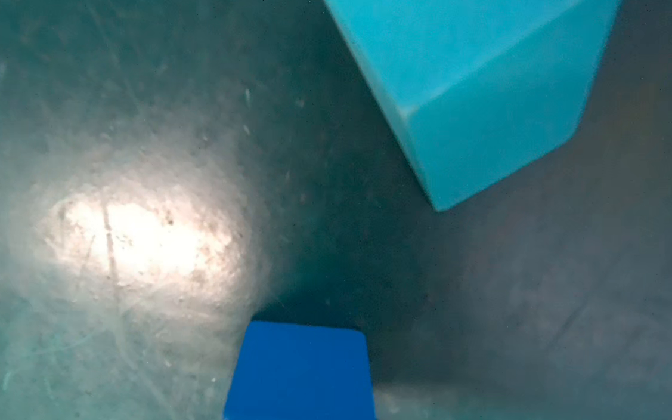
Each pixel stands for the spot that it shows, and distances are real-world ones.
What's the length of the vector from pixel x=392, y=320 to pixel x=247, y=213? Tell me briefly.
Around 1.7 in, point to point.
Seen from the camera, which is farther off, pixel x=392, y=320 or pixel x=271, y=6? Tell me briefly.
It would be pixel x=392, y=320.
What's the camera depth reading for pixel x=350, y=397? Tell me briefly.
3.2 in, roughly.
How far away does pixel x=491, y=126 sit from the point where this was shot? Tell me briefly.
About 2.7 in from the camera.
